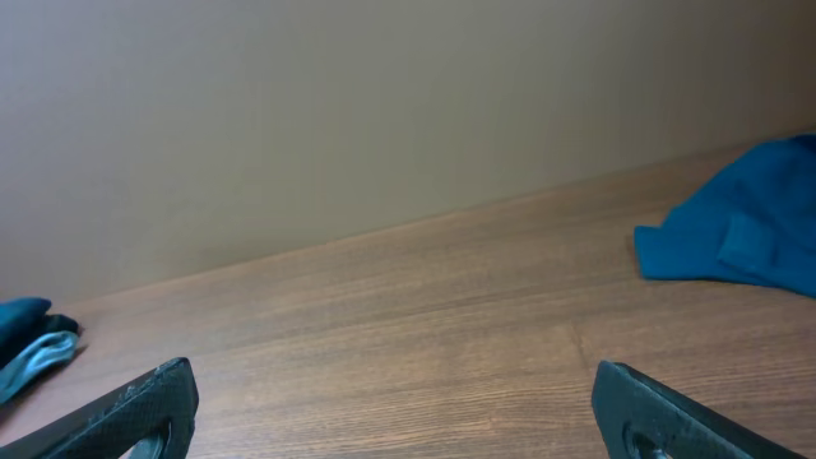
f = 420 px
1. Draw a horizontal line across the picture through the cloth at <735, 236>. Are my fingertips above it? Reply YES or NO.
NO.
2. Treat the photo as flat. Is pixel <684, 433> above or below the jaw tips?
In the photo, pixel <684, 433> is below the jaw tips.
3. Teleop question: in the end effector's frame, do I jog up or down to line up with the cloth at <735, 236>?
It's down in the gripper's frame.
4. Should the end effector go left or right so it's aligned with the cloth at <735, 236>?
Going by the photo, right.
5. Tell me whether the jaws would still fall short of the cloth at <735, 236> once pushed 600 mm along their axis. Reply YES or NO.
NO.
